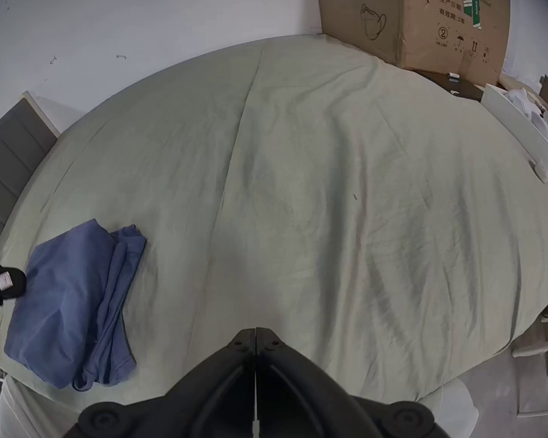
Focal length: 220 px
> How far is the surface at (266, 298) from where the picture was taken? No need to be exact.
Around 16 centimetres.
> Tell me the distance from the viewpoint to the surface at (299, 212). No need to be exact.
Around 20 centimetres.
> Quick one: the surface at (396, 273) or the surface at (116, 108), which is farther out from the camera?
The surface at (116, 108).
